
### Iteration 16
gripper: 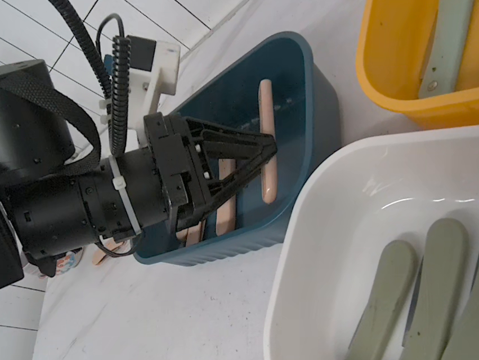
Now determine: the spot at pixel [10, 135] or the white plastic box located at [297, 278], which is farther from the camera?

The white plastic box located at [297, 278]

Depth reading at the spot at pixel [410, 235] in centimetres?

26.0 centimetres

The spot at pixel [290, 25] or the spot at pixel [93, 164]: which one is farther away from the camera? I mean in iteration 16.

The spot at pixel [290, 25]


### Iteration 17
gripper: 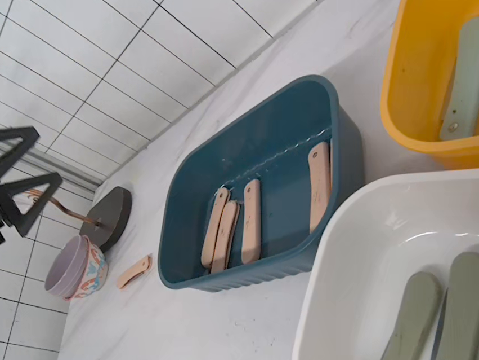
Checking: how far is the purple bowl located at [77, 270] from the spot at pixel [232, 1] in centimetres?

46.9 centimetres

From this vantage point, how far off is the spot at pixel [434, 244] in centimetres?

27.6 centimetres

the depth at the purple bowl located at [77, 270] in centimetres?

63.4 centimetres

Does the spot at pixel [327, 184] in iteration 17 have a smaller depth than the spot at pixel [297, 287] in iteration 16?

Nope

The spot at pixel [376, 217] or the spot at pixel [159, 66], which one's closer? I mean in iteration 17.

The spot at pixel [376, 217]

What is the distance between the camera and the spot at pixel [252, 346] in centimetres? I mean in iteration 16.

32.5 centimetres

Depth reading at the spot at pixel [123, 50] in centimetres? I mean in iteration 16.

25.4 centimetres

